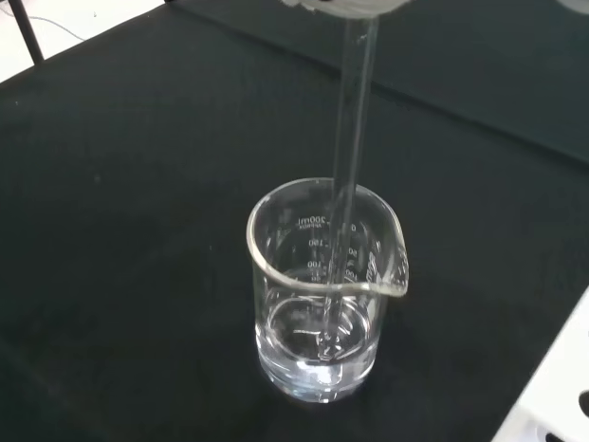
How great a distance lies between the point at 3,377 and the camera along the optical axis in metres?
0.305

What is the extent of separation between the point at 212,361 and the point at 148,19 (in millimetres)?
411

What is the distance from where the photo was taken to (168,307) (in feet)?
1.113

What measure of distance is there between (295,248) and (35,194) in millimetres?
213

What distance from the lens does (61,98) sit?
49.1cm

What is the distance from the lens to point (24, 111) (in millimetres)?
477

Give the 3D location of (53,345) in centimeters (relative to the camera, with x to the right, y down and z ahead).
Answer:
(-13.2, 6.8, 31.9)

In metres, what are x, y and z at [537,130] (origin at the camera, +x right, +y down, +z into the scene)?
(0.195, -0.073, 0.471)

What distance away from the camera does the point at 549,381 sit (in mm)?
220

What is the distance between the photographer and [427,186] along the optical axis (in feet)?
1.378

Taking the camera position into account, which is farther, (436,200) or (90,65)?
(90,65)

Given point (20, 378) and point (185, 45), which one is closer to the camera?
point (20, 378)

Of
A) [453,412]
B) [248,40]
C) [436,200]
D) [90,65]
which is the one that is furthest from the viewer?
[248,40]

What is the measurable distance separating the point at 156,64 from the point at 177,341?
0.304 metres

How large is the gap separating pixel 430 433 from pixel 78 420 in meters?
0.174

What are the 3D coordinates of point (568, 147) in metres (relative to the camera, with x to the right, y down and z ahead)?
(0.213, -0.057, 0.455)

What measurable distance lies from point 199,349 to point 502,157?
0.894ft

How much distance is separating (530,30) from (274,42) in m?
0.260

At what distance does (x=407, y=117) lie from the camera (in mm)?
481

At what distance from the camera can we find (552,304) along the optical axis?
34.6 cm

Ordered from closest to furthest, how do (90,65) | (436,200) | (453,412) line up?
(453,412)
(436,200)
(90,65)

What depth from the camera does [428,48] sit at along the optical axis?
56.4 centimetres

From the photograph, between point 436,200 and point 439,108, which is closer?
point 436,200
